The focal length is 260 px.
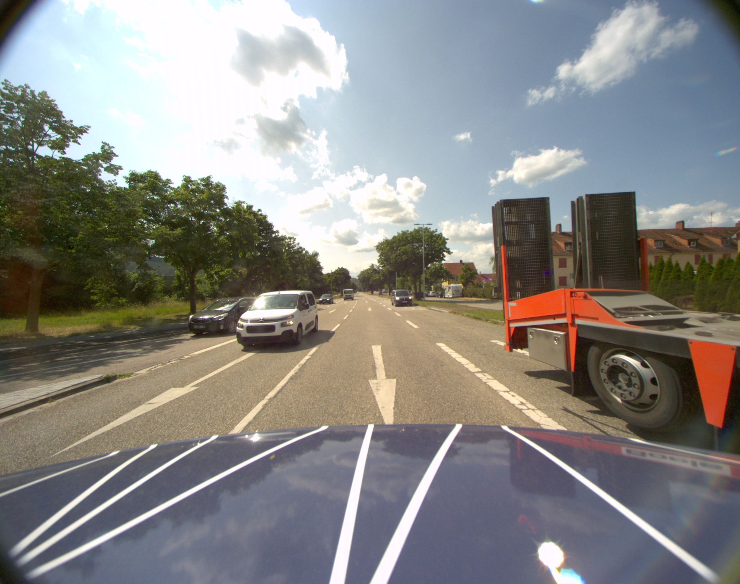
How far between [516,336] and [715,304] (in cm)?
260

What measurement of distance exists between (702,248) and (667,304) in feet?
182

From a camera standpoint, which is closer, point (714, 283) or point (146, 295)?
point (714, 283)

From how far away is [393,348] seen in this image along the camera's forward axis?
7634 millimetres

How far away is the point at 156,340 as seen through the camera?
36.0 feet

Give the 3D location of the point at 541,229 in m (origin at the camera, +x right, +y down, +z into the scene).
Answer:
(3.03, -1.17, 4.63)

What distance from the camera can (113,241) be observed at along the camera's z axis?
12558 mm

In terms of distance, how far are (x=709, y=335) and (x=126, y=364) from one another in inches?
419

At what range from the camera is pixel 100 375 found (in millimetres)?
5985

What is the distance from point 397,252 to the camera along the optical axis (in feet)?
119

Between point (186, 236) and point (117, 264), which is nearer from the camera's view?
point (117, 264)

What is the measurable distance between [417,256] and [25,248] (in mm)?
32026

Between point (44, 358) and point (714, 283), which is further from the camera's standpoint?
point (714, 283)

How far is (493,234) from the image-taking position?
4.98m

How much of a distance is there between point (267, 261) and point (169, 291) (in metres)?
27.0

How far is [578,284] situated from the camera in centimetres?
491

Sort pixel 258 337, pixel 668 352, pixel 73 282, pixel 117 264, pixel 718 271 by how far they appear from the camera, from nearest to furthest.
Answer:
pixel 668 352
pixel 258 337
pixel 117 264
pixel 718 271
pixel 73 282

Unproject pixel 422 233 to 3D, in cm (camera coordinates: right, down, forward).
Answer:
(801, -951, 4032)

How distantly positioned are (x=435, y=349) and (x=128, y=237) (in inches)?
671

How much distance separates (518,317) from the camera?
4146 mm

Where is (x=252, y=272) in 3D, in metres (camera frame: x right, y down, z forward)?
(-13.30, -2.49, 29.15)

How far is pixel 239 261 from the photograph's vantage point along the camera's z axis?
2858cm

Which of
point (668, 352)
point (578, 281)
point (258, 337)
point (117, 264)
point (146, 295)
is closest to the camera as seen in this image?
point (668, 352)
